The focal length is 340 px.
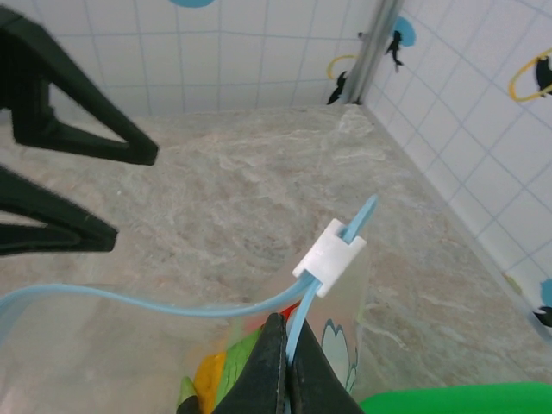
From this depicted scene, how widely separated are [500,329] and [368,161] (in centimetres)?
33.5

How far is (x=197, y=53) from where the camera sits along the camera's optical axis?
0.611m

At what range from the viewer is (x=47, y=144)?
7.03 inches

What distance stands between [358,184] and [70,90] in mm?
490

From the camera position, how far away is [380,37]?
686mm

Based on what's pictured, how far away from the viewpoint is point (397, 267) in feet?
1.581

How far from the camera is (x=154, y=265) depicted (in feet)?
1.386

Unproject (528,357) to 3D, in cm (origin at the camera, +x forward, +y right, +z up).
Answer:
(42.3, 31.6, -19.0)

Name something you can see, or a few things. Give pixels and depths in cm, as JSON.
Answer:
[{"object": "white slider", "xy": [329, 257], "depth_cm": 8.7}, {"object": "zipper", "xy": [129, 302], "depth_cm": 37.4}]

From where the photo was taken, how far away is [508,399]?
0.290m

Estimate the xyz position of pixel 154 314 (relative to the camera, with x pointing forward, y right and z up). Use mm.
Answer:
(370, -137, -118)

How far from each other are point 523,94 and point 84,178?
63.9 centimetres

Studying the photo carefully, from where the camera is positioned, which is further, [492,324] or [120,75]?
[120,75]

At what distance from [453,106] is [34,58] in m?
0.597

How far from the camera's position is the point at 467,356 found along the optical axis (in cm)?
41.1

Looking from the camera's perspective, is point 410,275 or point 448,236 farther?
point 448,236

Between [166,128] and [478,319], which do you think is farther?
[166,128]

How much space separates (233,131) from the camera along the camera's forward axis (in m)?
0.622
